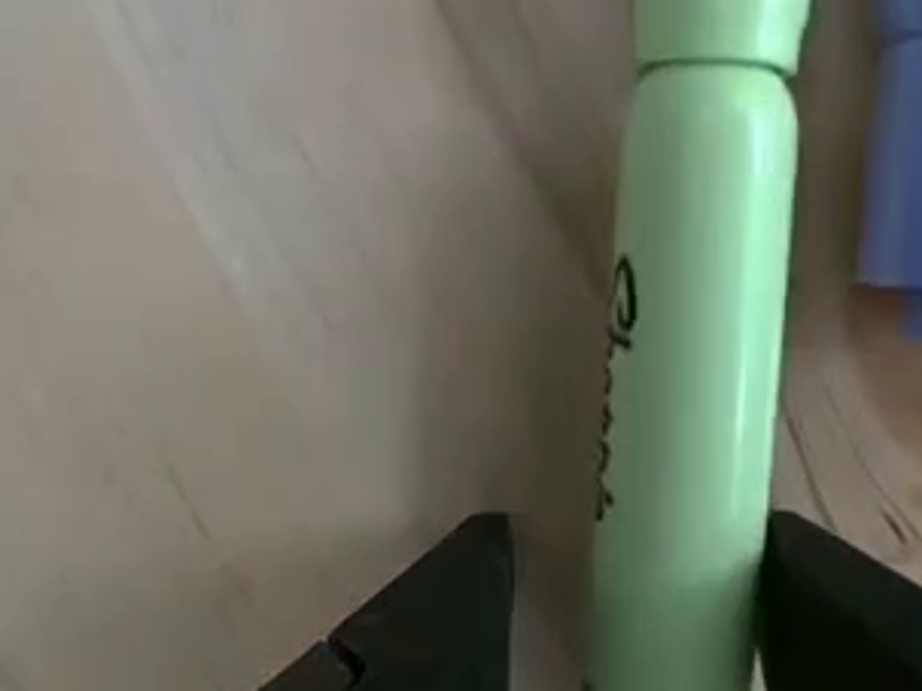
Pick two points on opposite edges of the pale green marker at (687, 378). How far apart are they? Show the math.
Actual size ≈ 1.5 cm
Endpoints: (607, 371), (776, 386)
Apparent size = sqrt((776 - 607)^2 + (386 - 371)^2) = 170 px
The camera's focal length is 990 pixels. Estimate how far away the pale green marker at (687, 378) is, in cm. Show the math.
Depth = focal length * actual size / apparent size = 990 * 1.5 / 170 = 8.7 cm
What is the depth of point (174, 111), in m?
0.094
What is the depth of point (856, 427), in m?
0.098
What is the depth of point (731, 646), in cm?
8.8
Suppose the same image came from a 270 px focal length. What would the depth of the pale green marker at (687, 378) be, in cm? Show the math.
Depth = focal length * actual size / apparent size = 270 * 1.5 / 170 = 2.4 cm
